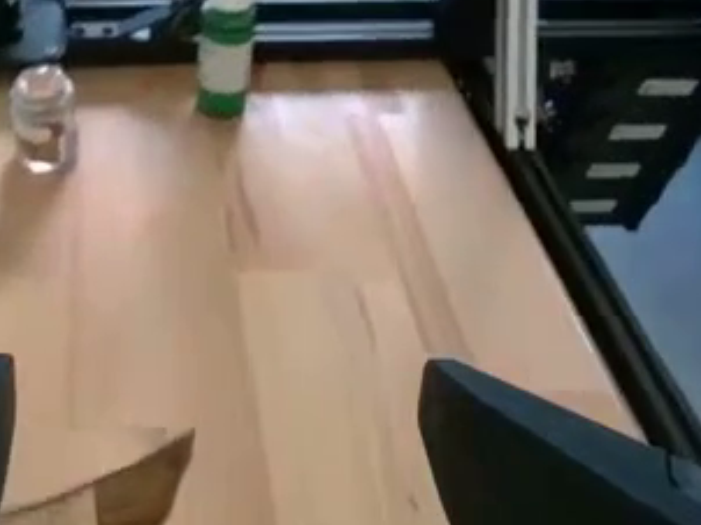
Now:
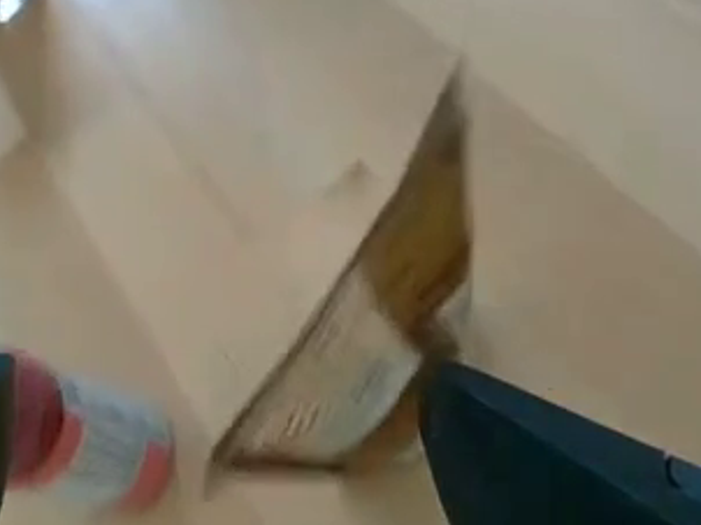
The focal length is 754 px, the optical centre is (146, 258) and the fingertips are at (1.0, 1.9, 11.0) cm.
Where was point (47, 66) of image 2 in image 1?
[35, 222]
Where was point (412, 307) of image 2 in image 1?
out of view
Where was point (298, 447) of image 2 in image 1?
out of view
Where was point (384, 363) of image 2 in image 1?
out of view
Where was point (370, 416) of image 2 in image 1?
out of view
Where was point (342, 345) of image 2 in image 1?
[66, 520]
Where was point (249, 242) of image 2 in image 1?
[66, 424]
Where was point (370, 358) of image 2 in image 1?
out of view
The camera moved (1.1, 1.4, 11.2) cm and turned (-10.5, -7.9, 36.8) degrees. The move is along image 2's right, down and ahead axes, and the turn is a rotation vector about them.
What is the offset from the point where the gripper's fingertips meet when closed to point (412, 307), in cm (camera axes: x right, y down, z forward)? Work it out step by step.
Match in image 1: out of view, so can't triangulate
Depth ≈ 15.9 cm
Right of the camera = (x - centre x) * depth / focal length = (412 - 146) * 15.9 / 754 = 5.6 cm
Down from the camera = (y - centre y) * depth / focal length = (307 - 258) * 15.9 / 754 = 1.0 cm
Offset = (right, down, depth) - fingertips = (5.6, 1.0, 15.9) - (1.0, 1.9, 11.0) = (4.6, -0.9, 4.9) cm
Between the fingers? no
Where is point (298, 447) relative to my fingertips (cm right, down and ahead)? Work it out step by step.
Match in image 1: out of view, so can't triangulate
Depth ≈ 16.5 cm
Right of the camera = (x - centre x) * depth / focal length = (298 - 146) * 16.5 / 754 = 3.3 cm
Down from the camera = (y - centre y) * depth / focal length = (447 - 258) * 16.5 / 754 = 4.1 cm
Offset = (right, down, depth) - fingertips = (3.3, 4.1, 16.5) - (1.0, 1.9, 11.0) = (2.3, 2.2, 5.5) cm
Between the fingers? no
